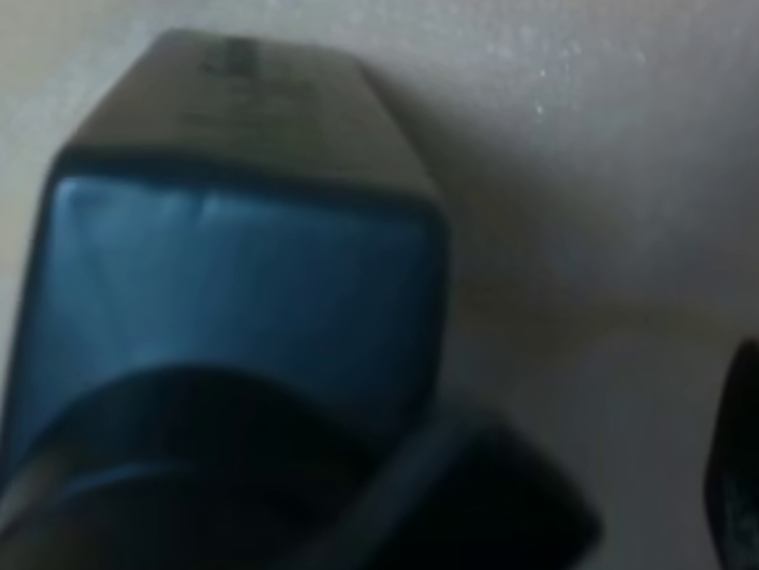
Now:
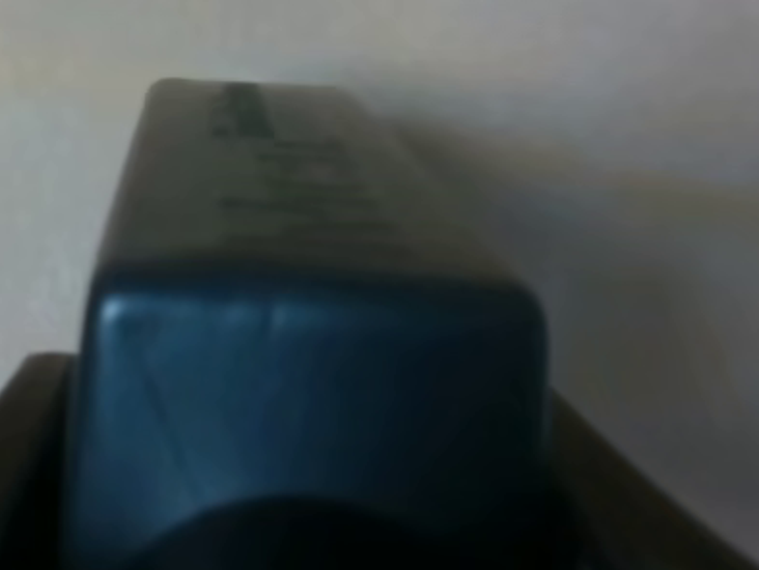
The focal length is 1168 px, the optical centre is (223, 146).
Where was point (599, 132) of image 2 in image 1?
[711, 270]
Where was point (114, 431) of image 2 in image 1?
moved
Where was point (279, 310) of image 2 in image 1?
moved
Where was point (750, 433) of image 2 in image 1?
out of view
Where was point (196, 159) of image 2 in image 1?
moved
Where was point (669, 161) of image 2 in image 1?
out of view
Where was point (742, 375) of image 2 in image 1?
out of view
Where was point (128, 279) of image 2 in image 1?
on the gripper
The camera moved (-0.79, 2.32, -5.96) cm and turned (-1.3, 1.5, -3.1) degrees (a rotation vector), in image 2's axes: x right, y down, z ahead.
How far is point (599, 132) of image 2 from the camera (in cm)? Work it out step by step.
Match in image 1: (711, 270)
Lens distortion: small
Corrected for the turn = (711, 270) rotated by (1.3, -1.5, 3.1) degrees = (668, 267)
Shift in y = 267 - 132 = 135 px
Pixels from centre = 267 - 146 = 121 px
Depth = (focal length · move down - pixels from centre · move ahead) / shift = (1168 · 2.32 - 121 · (-5.96)) / 135 = (2709.76 - (-721.16)) / 135 = 3430.92 / 135 = 25.4 cm
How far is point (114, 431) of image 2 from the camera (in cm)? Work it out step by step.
Match in image 1: it moved, so can't triangulate
Depth ≈ 7.9 cm
